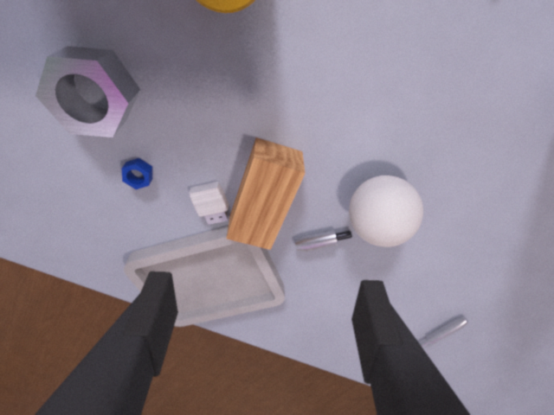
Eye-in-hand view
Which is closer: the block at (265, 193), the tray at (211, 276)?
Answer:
the block
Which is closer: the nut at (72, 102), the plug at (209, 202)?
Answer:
the nut
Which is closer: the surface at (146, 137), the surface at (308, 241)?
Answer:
the surface at (146, 137)
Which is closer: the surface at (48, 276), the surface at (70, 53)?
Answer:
the surface at (70, 53)
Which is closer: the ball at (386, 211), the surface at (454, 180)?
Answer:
the ball at (386, 211)
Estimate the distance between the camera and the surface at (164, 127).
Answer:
20.6 centimeters
